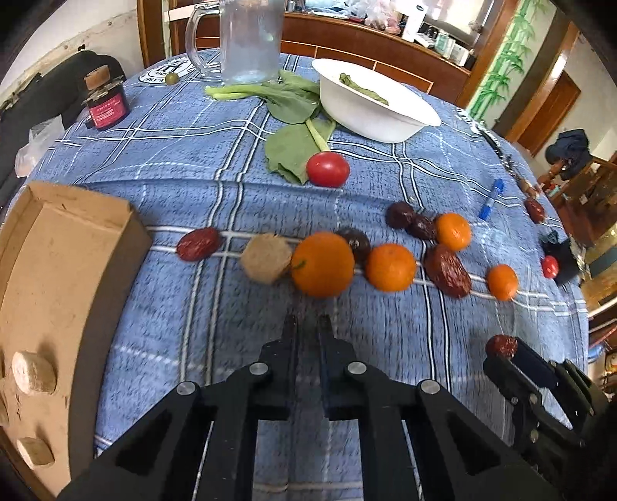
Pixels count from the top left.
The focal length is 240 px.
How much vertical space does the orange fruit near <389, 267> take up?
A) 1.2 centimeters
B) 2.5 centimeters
B

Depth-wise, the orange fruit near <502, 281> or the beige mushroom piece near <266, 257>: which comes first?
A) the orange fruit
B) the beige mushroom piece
B

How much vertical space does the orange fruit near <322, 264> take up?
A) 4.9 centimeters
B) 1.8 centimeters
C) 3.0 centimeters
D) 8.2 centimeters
C

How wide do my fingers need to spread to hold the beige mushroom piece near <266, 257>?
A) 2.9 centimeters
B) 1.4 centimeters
A

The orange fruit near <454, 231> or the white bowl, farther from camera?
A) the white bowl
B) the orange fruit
A

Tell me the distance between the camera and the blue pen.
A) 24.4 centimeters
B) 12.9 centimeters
A

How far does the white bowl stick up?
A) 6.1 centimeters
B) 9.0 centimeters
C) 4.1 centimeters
A

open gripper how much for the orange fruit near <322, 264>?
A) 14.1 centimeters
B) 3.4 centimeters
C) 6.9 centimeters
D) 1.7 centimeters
B

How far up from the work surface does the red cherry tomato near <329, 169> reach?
2.5 centimeters

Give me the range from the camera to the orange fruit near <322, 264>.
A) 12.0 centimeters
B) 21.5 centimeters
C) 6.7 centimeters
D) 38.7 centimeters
A

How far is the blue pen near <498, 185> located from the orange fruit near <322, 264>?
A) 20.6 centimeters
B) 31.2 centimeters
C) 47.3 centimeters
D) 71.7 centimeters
B

